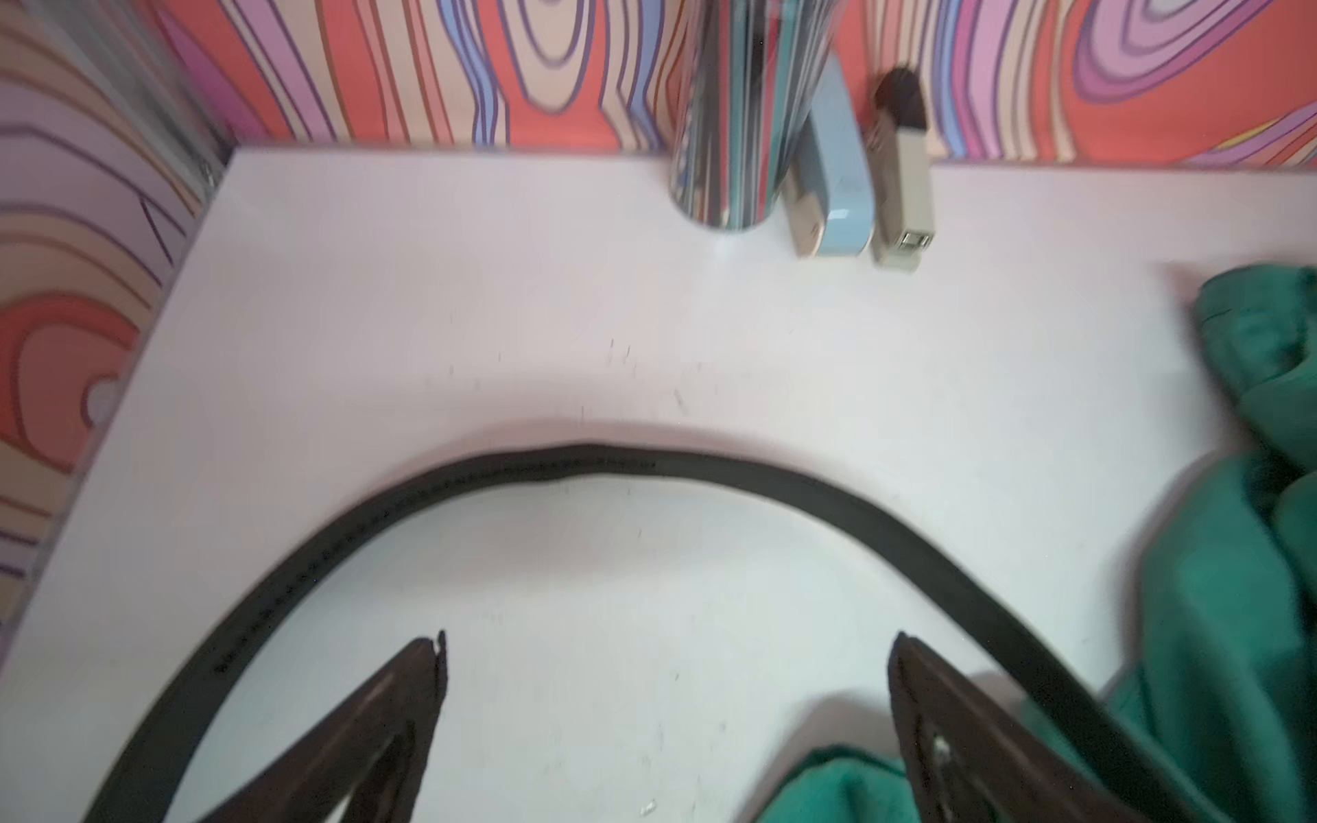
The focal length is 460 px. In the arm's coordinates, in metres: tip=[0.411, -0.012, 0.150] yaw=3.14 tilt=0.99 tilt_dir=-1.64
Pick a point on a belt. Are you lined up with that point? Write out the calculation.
Belt: pixel (571, 459)
Going straight down, the gripper lands at: (630, 678)
Offset right in the picture ≈ -0.036 m
Offset up in the picture ≈ 0.098 m
Picture right, in the arm's axes = (cos(yaw), sin(yaw)) = (cos(3.14), sin(3.14)) = (-1.000, 0.002)
Picture up, in the arm's axes = (-sin(yaw), cos(yaw)) = (-0.002, -1.000)
Move = offset right × picture right + offset up × picture up = -0.036 × (-1.000, 0.002) + 0.098 × (-0.002, -1.000) = (0.036, -0.098) m
New position = tip + move = (0.411, -0.012) + (0.036, -0.098) = (0.447, -0.110) m
Distance to move = √(0.036² + (-0.098)²) = 0.104 m
Lined up (within 0.02 m)? 0.104 ≥ 0.02, so no
